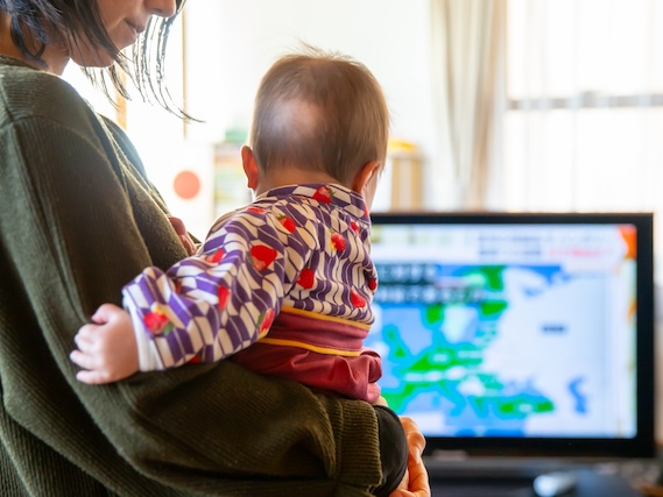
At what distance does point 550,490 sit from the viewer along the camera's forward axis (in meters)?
2.22

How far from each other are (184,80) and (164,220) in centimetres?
260

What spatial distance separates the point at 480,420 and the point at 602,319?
0.39m

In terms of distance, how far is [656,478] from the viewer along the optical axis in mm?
2841

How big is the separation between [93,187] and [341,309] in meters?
0.32

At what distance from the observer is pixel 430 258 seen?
217 centimetres

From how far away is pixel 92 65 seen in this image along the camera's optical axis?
0.83 meters

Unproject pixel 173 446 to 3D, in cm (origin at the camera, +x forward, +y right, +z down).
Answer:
(65, -12, 15)

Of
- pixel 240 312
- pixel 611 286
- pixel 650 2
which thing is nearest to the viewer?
pixel 240 312

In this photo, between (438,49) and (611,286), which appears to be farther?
(438,49)

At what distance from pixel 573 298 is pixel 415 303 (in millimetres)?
395

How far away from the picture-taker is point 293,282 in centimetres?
83

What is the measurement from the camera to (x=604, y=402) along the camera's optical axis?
7.09 ft

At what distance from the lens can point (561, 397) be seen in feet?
7.11

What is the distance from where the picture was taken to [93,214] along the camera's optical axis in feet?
2.12

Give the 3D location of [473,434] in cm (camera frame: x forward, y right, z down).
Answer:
(217, 36, 47)

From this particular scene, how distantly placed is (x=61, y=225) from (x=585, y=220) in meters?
1.73

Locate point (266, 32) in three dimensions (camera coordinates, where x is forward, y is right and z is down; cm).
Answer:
(398, -30, -99)

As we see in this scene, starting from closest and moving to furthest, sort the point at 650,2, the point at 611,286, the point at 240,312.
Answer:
the point at 240,312 → the point at 611,286 → the point at 650,2

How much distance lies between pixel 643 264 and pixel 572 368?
310mm

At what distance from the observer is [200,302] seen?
66 cm

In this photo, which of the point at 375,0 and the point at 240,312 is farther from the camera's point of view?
the point at 375,0

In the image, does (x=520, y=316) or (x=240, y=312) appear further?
(x=520, y=316)
